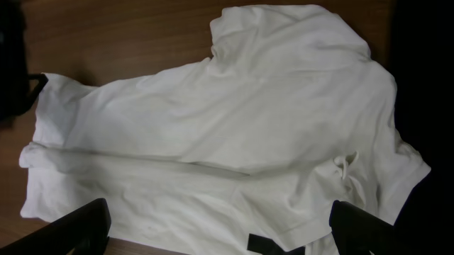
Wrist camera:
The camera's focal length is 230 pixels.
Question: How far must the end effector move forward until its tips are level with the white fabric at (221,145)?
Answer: Around 8.9 inches forward.

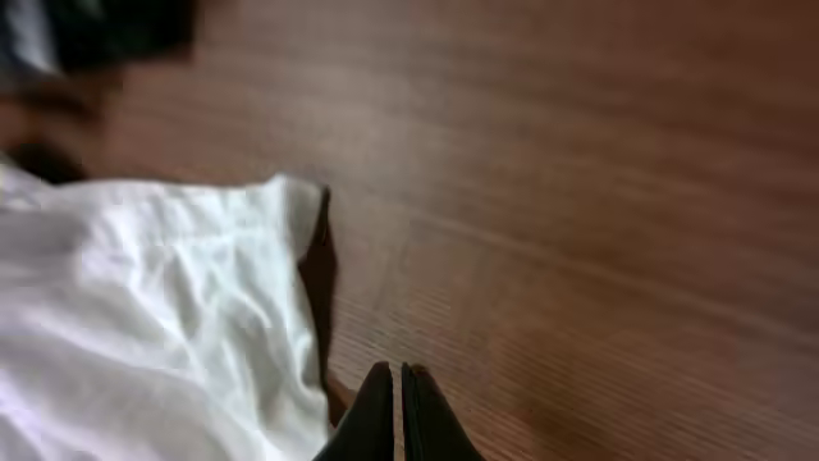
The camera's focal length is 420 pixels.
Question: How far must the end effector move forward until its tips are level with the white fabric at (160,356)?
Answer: Around 2.4 inches forward.

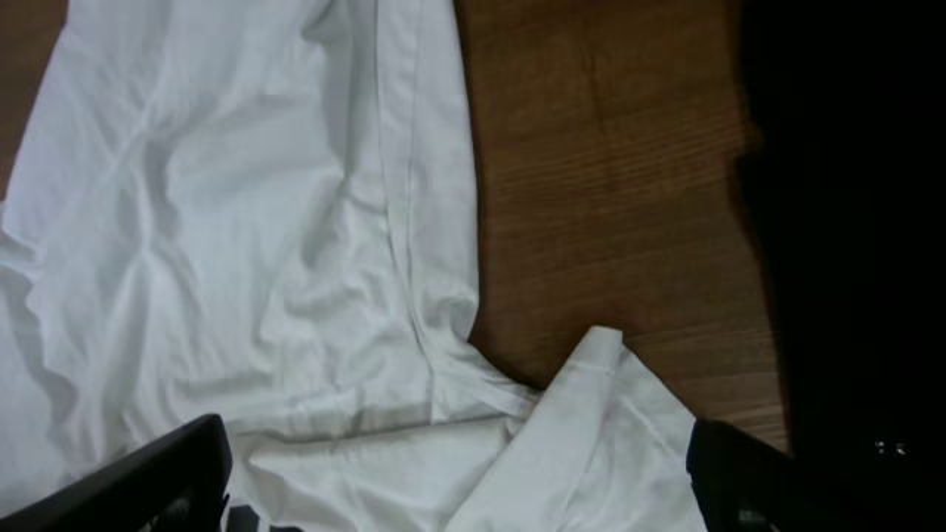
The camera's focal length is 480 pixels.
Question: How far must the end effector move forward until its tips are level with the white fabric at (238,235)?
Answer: Around 8.1 inches forward.

